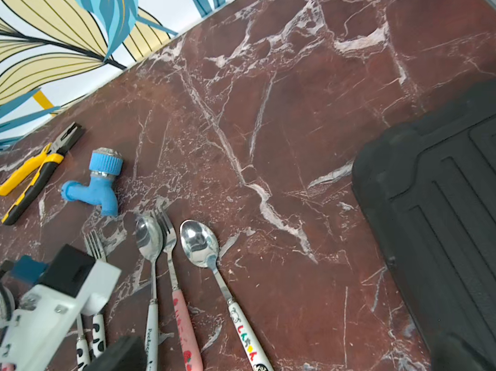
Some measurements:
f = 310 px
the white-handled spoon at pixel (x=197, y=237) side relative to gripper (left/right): Left.
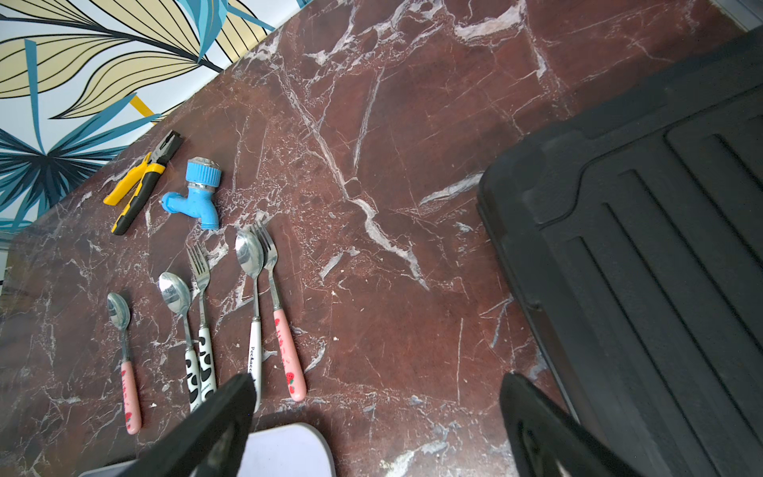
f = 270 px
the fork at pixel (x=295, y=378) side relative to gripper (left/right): Left.
